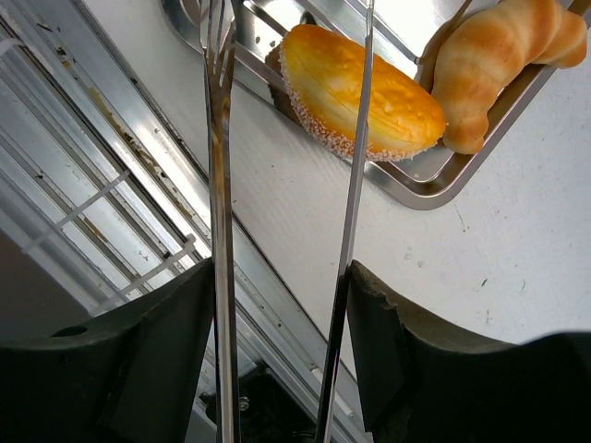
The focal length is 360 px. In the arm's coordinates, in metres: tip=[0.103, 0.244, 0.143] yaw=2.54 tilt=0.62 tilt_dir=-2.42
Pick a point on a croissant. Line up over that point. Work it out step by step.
Croissant: pixel (505, 37)
Where the gripper would land: (257, 198)
Error right in the picture ~ 0.154 m
Error up in the picture ~ 0.109 m
Picture right, in the arm's axes = (cos(yaw), sin(yaw)) = (cos(2.54), sin(2.54)) = (-0.824, 0.566)
Picture up, in the arm's axes = (-sin(yaw), cos(yaw)) = (-0.566, -0.824)
Move = error right * picture right + error up * picture up = 0.154 * (-0.824, 0.566) + 0.109 * (-0.566, -0.824) = (-0.189, -0.003) m
New position = tip + move = (0.103, 0.244) + (-0.189, -0.003) = (-0.086, 0.241) m
Distance to move = sqrt((-0.189)**2 + (-0.003)**2) = 0.189 m
Lined up already (within 0.02 m)? 0.189 >= 0.02, so no
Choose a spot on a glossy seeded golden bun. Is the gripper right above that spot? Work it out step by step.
Glossy seeded golden bun: pixel (320, 62)
Where the gripper would land: (257, 198)
Error right in the picture ~ 0.032 m
Error up in the picture ~ 0.088 m
Picture right, in the arm's axes = (cos(yaw), sin(yaw)) = (cos(2.54), sin(2.54)) = (-0.824, 0.566)
Picture up, in the arm's axes = (-sin(yaw), cos(yaw)) = (-0.566, -0.824)
Move = error right * picture right + error up * picture up = 0.032 * (-0.824, 0.566) + 0.088 * (-0.566, -0.824) = (-0.076, -0.054) m
New position = tip + move = (0.103, 0.244) + (-0.076, -0.054) = (0.027, 0.190) m
Distance to move = sqrt((-0.076)**2 + (-0.054)**2) = 0.093 m
Lined up (within 0.02 m)? 0.093 >= 0.02, so no
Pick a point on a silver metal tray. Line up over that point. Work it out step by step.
Silver metal tray: pixel (426, 182)
Where the gripper would land: (257, 198)
Error right in the picture ~ 0.137 m
Error up in the picture ~ 0.010 m
Picture right, in the arm's axes = (cos(yaw), sin(yaw)) = (cos(2.54), sin(2.54)) = (-0.824, 0.566)
Picture up, in the arm's axes = (-sin(yaw), cos(yaw)) = (-0.566, -0.824)
Move = error right * picture right + error up * picture up = 0.137 * (-0.824, 0.566) + 0.010 * (-0.566, -0.824) = (-0.119, 0.069) m
New position = tip + move = (0.103, 0.244) + (-0.119, 0.069) = (-0.016, 0.313) m
Distance to move = sqrt((-0.119)**2 + 0.069**2) = 0.138 m
Lined up already (within 0.02 m)? 0.138 >= 0.02, so no
